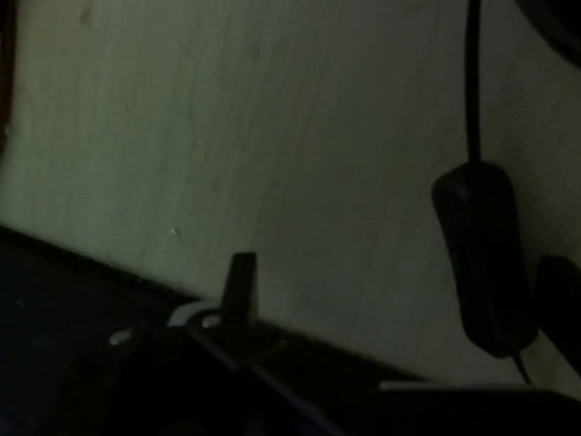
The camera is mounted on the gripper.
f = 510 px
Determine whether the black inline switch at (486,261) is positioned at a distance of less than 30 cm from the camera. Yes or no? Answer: Yes
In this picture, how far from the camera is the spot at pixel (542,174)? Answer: 15.0 cm
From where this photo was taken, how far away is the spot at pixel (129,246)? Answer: 17.1 cm
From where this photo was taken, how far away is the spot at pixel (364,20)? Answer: 13.9 cm
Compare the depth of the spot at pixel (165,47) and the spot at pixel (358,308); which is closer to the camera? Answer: The spot at pixel (165,47)
